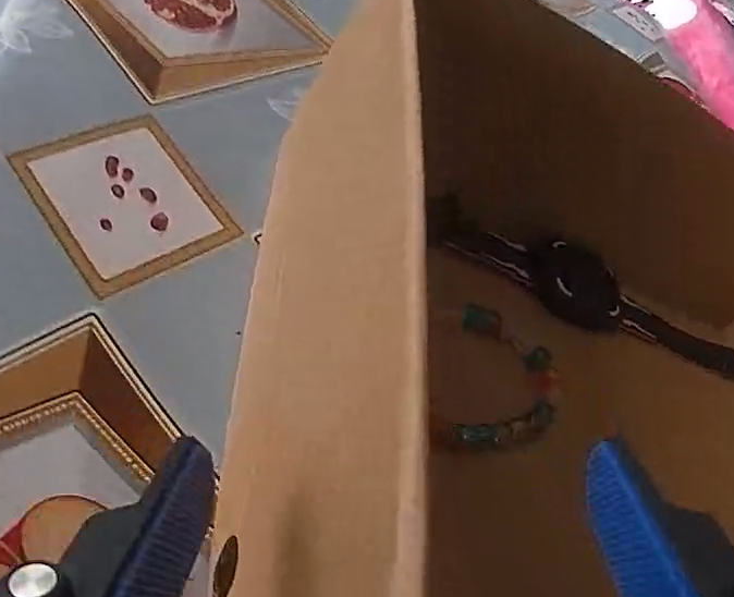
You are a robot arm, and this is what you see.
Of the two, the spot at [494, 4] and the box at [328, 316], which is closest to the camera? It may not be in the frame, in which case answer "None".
box at [328, 316]
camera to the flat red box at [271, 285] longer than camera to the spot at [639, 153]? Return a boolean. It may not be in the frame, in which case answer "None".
None
